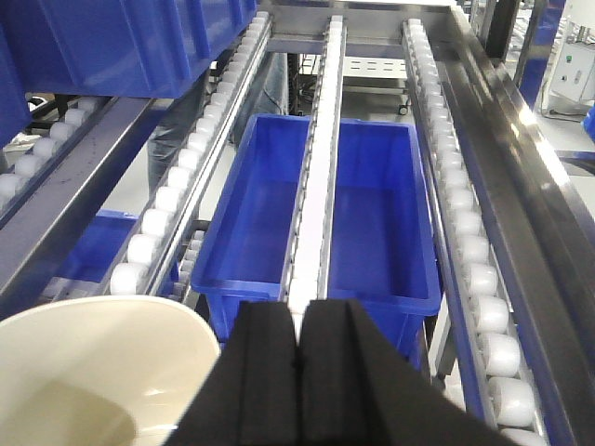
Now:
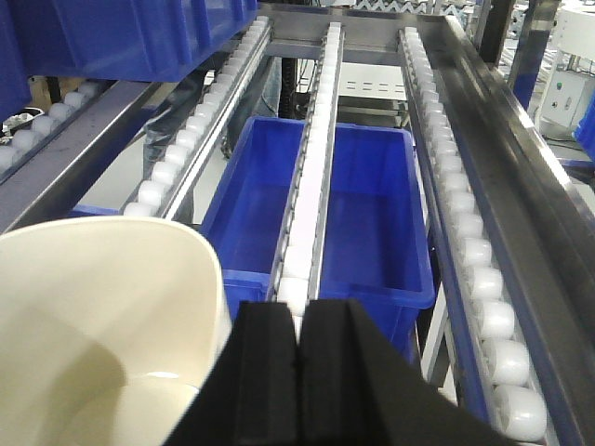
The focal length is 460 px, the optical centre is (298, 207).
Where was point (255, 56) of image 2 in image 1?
[255, 58]
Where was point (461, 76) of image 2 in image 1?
[466, 71]
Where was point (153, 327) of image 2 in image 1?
[160, 385]
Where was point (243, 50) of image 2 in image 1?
[243, 53]
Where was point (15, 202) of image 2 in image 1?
[19, 244]
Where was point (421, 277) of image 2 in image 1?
[427, 283]
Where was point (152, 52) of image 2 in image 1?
[150, 71]
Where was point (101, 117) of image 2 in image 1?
[102, 141]
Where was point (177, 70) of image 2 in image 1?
[176, 85]
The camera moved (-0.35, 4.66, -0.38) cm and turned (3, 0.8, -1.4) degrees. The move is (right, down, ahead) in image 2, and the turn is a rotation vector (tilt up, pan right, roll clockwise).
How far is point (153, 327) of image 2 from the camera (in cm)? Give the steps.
Same point in image 1: (160, 385)
Lens distortion: small
Corrected for the turn = (160, 385) rotated by (-3, -0.8, 1.4) degrees = (145, 411)
Disparity in y = 411 - 327 = 84 px
Pixels from centre = 411 - 207 = 204 px
Depth = (focal length * move down - pixels from centre * move ahead) / disparity = (460 * 4.66 - 204 * (-0.38)) / 84 = (2143.6 - (-77.52)) / 84 = 2221.12 / 84 = 26.4 cm
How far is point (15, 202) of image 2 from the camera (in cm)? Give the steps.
Same point in image 1: (19, 244)
Lens distortion: small
Corrected for the turn = (19, 244) rotated by (-3, -0.8, 1.4) degrees = (8, 262)
Disparity in y = 262 - 202 = 60 px
Pixels from centre = 262 - 207 = 55 px
Depth = (focal length * move down - pixels from centre * move ahead) / disparity = (460 * 4.66 - 55 * (-0.38)) / 60 = (2143.6 - (-20.9)) / 60 = 2164.5 / 60 = 36.1 cm
